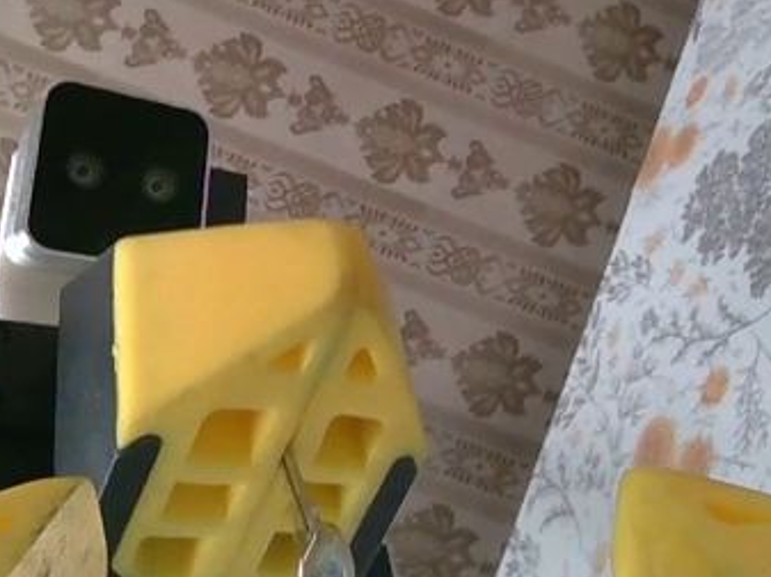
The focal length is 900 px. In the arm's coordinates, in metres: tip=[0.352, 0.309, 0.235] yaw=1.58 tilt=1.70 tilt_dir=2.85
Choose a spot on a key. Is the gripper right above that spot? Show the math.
Key: pixel (296, 509)
Spot straight below the gripper: right of the picture
Error right in the picture ≈ -0.022 m
Error up in the picture ≈ 0.040 m
Picture right, in the arm's axes = (cos(yaw), sin(yaw)) = (cos(1.58), sin(1.58)) = (-0.009, 1.000)
Picture up, in the arm's axes = (-sin(yaw), cos(yaw)) = (-1.000, -0.009)
Move = error right * picture right + error up * picture up = -0.022 * (-0.009, 1.000) + 0.040 * (-1.000, -0.009) = (-0.040, -0.022) m
Target = tip + move = (0.352, 0.309) + (-0.040, -0.022) = (0.312, 0.287) m
Distance to move = sqrt((-0.040)^2 + (-0.022)^2) = 0.046 m
Lined up (within 0.02 m)? 0.046 >= 0.02, so no
